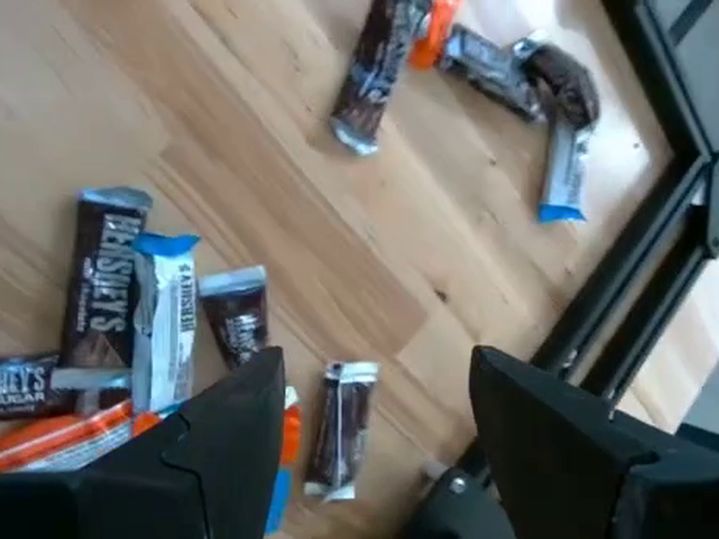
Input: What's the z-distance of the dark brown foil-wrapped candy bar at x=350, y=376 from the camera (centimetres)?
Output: 27.9 cm
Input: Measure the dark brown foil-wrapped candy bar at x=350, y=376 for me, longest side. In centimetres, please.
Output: 8.0 cm
